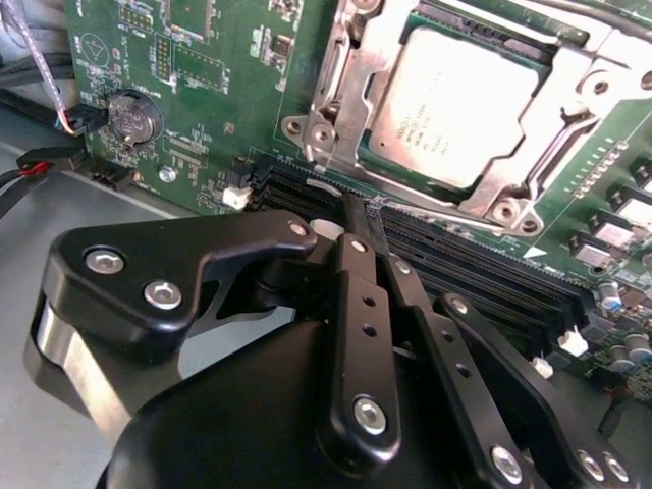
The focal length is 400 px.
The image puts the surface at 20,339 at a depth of 13.5 centimetres.
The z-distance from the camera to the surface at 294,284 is 11.2 centimetres.
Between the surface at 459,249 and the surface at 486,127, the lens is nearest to the surface at 486,127.
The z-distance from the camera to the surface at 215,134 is 16.4 centimetres.
